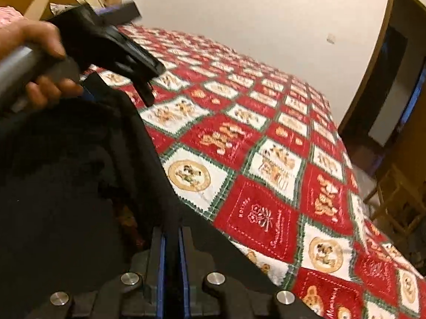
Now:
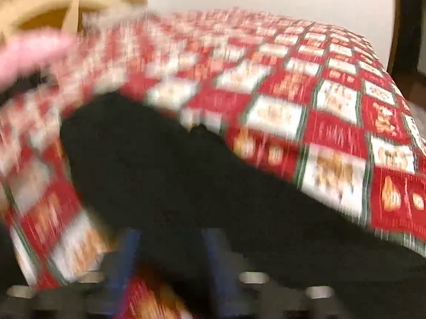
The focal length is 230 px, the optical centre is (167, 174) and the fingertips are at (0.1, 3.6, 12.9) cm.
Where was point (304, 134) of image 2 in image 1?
[219, 211]
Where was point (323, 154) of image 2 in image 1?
[237, 244]
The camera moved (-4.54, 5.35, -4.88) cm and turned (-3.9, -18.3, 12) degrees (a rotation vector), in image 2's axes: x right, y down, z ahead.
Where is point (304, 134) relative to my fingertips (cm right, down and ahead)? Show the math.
Match in image 1: (219, 211)
Lens distortion: too large to triangulate
Depth ~ 24.7 cm
Right of the camera ~ 17.1 cm
Down from the camera ~ -5.0 cm
From the fingertips = (right, down, depth) - fingertips = (17.1, -5.0, 24.7) - (0.1, 3.6, 12.9) = (17.0, -8.6, 11.8) cm
Between the fingers? no
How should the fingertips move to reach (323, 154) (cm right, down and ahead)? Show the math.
Match in image 1: (237, 244)
Lens distortion: too large to triangulate
Depth ~ 21.0 cm
Right of the camera ~ 17.2 cm
Down from the camera ~ -2.2 cm
From the fingertips = (right, down, depth) - fingertips = (17.2, -2.2, 21.0) - (0.1, 3.6, 12.9) = (17.1, -5.8, 8.1) cm
Between the fingers? no
